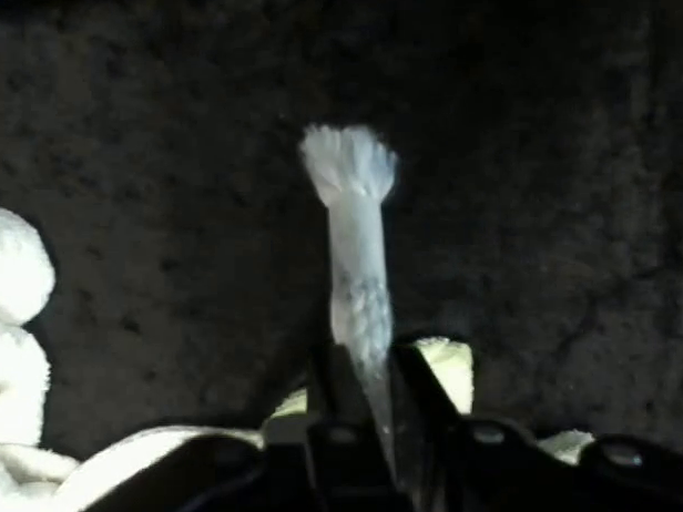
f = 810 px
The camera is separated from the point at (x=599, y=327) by 323mm.
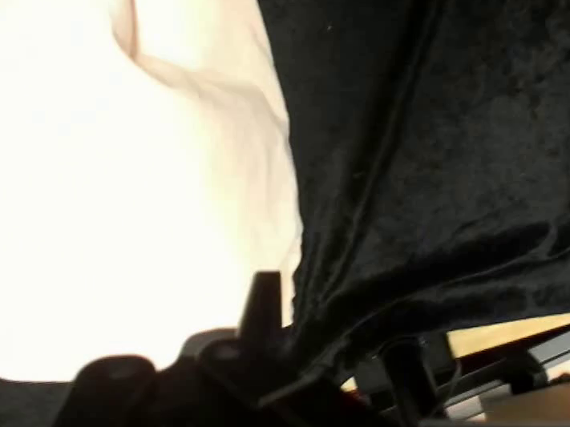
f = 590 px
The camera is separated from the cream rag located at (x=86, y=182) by 315mm.
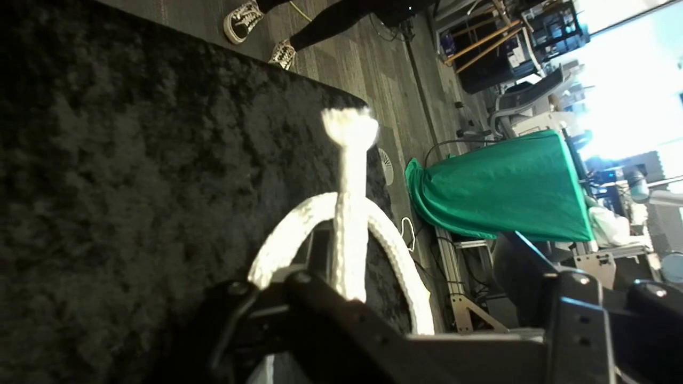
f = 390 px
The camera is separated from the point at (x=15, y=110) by 106mm.
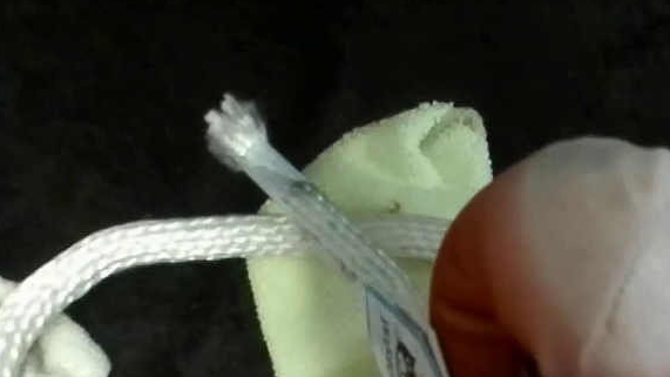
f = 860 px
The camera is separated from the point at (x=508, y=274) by 146mm.
